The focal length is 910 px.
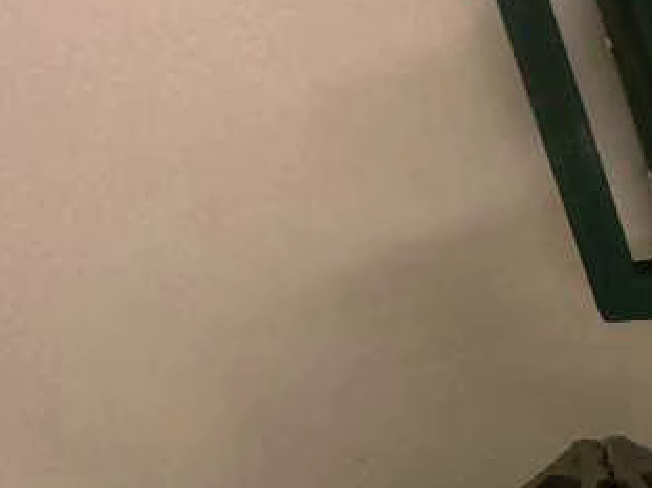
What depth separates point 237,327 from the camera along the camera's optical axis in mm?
378

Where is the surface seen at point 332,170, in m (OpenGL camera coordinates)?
(0.004, 0.028, -0.362)

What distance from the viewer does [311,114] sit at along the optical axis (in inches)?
14.21

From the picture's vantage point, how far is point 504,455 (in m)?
0.37

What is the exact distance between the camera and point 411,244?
36.1cm

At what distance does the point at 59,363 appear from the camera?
1.289ft

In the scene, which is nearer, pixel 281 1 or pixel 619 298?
pixel 619 298

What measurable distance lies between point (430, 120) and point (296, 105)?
0.05 meters

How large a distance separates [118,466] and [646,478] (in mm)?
317

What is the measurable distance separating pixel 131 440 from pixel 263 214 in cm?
10.9

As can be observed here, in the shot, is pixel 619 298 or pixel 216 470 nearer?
pixel 619 298

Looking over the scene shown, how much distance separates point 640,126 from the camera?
29.2 cm

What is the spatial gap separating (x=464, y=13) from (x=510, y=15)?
7.9 cm

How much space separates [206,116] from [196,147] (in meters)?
0.01

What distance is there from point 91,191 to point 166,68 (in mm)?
56

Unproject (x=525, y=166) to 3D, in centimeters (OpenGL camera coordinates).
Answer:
(7.7, 3.0, -34.8)

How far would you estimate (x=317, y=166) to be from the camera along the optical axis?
36.3 centimetres

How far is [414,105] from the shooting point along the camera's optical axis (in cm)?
35.4

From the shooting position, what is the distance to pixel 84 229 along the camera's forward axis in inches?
15.07

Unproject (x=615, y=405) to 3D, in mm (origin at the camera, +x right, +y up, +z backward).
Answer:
(117, -66, -355)
